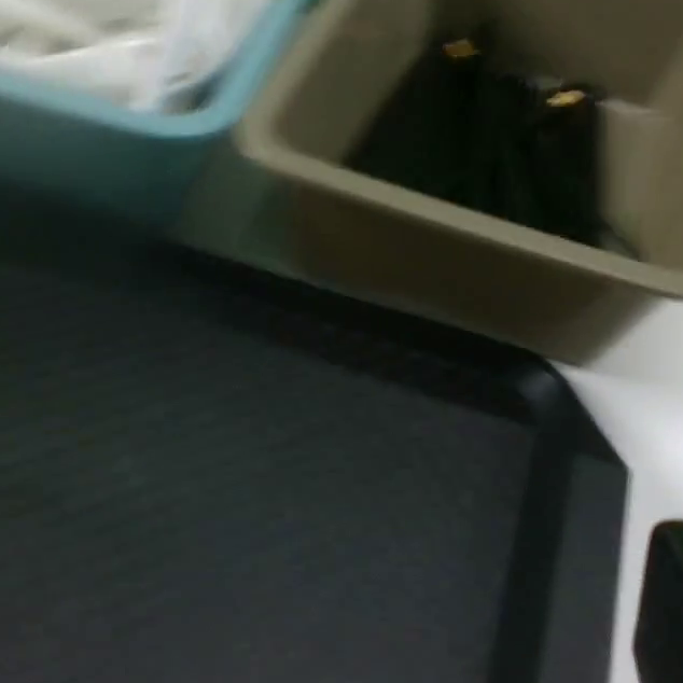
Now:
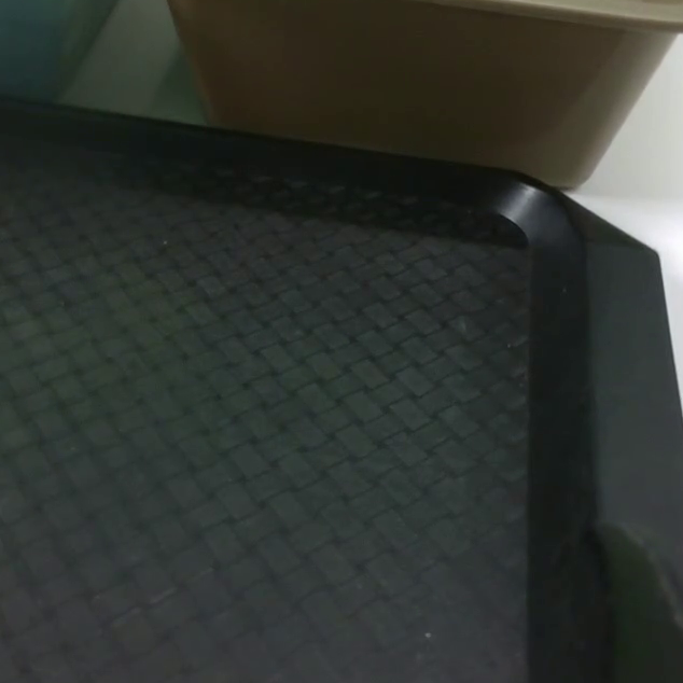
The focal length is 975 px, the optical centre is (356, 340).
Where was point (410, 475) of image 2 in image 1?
[402, 637]
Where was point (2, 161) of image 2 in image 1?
[121, 287]
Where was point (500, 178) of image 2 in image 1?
[522, 360]
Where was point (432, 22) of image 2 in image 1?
[480, 248]
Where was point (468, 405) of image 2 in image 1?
[458, 577]
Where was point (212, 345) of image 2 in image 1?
[267, 494]
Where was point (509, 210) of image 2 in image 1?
[525, 388]
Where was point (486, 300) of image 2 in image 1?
[491, 475]
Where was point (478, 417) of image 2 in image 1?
[464, 590]
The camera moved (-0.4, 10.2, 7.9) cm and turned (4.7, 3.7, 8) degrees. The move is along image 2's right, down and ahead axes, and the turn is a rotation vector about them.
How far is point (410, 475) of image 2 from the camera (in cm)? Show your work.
Match in image 1: (402, 637)
Lens distortion: small
With the camera's turn undone = (402, 637) rotated by (-4.7, -3.7, -8) degrees = (387, 721)
Disparity in y = 721 − 475 = 246 px
Pixels from centre = 721 − 340 = 381 px
Depth = (focal length × move down − pixels from centre × move ahead) / disparity = (975 × 10.2 − 381 × 7.9) / 246 = (9945 − 3009.9) / 246 = 6935.1 / 246 = 28.2 cm
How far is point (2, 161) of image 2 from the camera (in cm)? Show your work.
Match in image 1: (121, 287)
Lens distortion: small
With the camera's turn undone = (121, 287) rotated by (-4.7, -3.7, -8) degrees = (54, 405)
Disparity in y = 405 − 161 = 244 px
Pixels from centre = 405 − 340 = 65 px
Depth = (focal length × move down − pixels from centre × move ahead) / disparity = (975 × 10.2 − 65 × 7.9) / 244 = (9945 − 513.5) / 244 = 9431.5 / 244 = 38.7 cm
